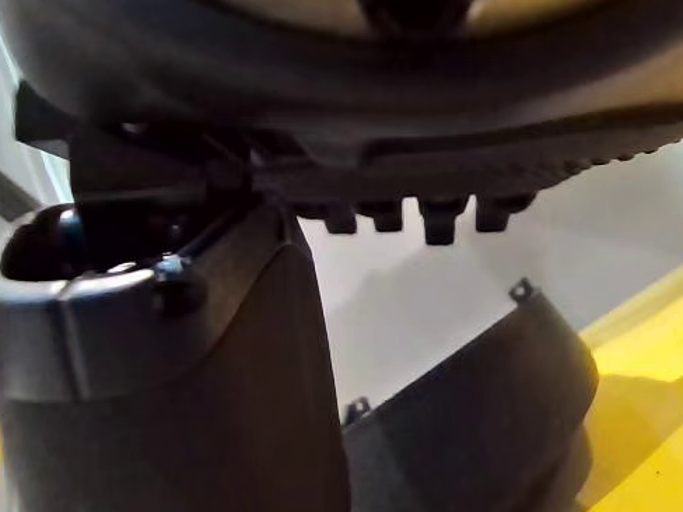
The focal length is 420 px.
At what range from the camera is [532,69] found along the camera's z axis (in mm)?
48

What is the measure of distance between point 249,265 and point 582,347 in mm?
145

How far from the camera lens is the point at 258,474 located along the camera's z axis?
54 millimetres

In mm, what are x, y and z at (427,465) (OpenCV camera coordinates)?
(21, 50, 101)

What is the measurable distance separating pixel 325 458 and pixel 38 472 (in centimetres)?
3.6

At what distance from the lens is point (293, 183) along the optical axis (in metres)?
0.07

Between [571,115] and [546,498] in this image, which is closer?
[571,115]

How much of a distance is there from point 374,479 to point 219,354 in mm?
70

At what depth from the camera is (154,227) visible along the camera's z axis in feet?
0.20

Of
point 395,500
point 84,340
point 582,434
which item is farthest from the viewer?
point 582,434

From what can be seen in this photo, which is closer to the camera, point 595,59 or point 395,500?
point 595,59

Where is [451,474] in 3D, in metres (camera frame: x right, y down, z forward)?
(0.027, 0.053, 0.102)

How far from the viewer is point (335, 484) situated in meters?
0.07

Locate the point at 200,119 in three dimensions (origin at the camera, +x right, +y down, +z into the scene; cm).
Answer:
(-1.8, -1.8, 5.6)

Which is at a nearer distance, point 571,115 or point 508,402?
point 571,115

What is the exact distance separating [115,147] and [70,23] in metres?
0.02

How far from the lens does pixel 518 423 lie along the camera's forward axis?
114 millimetres

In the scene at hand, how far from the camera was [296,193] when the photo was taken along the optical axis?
0.07 meters

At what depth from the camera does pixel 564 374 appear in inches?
5.28

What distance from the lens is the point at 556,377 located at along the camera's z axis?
0.432 feet

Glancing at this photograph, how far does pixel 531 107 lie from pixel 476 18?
0.47 inches

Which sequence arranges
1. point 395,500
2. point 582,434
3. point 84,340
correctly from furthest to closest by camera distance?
point 582,434 → point 395,500 → point 84,340
